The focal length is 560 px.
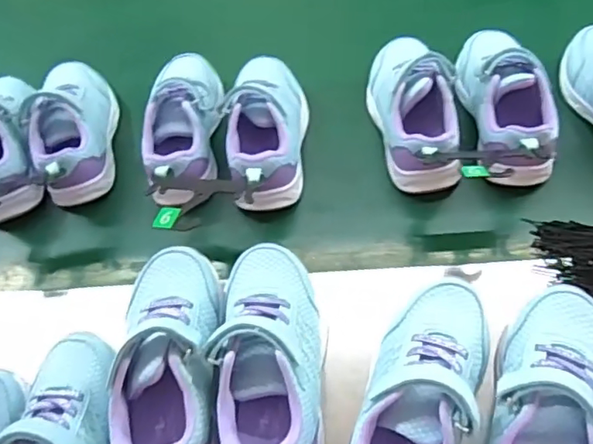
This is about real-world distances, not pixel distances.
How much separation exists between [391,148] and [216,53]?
39.00 inches

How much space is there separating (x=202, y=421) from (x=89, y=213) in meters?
0.290

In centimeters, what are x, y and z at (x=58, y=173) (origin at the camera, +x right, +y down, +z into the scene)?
(-21.4, -4.3, 50.7)

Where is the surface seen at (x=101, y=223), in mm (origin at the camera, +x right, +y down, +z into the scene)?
(-201, 2, 581)

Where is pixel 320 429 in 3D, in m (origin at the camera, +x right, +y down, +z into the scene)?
(0.016, 0.139, 0.378)

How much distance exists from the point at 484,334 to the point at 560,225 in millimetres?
160

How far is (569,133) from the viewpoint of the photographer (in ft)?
1.860

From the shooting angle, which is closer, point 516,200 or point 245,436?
point 245,436

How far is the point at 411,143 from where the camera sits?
1.603 feet

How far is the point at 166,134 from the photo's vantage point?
0.548 meters

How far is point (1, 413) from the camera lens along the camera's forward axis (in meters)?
0.395

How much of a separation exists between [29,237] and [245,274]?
28.5 centimetres

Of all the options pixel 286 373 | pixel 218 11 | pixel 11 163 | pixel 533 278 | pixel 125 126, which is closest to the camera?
pixel 286 373

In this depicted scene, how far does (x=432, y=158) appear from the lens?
46.6 centimetres

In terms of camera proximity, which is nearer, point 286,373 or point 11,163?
point 286,373

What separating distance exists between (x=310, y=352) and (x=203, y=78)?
0.326 meters

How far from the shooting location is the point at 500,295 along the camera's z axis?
1.616 feet

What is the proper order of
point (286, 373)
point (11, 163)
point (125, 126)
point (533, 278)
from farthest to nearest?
point (125, 126) > point (11, 163) > point (533, 278) > point (286, 373)

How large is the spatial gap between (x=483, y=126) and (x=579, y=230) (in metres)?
0.122

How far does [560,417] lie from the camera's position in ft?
1.110

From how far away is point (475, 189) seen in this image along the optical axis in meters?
0.536

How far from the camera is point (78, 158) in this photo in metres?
0.524

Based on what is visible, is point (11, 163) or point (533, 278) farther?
point (11, 163)
